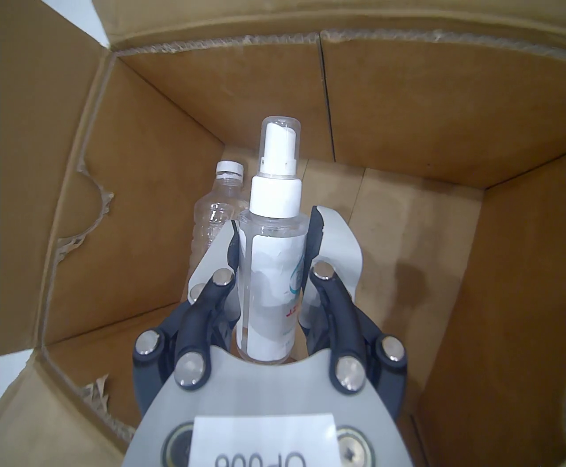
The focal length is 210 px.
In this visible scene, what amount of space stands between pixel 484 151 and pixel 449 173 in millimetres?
49

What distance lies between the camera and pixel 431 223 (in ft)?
0.68

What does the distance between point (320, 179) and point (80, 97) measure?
21.5 centimetres

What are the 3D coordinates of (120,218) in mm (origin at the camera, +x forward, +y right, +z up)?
(178, -133, 5)

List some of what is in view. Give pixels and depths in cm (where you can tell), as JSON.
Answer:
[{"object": "clear plastic bottle", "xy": [211, 212]}, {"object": "spray bottle", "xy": [270, 282], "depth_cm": 10.8}]

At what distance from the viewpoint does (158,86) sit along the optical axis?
0.17 m

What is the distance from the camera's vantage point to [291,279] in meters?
0.11

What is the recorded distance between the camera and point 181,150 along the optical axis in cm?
21.7

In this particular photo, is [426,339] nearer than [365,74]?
No

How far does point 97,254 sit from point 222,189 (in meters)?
0.12

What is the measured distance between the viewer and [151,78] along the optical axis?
0.16 meters

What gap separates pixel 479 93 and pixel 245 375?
0.14 m

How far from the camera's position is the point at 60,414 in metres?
0.12

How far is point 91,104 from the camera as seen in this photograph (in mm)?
138

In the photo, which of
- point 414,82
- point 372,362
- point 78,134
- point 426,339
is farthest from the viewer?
point 426,339

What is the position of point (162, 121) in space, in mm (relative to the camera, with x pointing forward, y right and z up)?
(189, -103, 94)

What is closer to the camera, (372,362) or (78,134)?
(372,362)

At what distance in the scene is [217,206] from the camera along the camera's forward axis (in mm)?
226
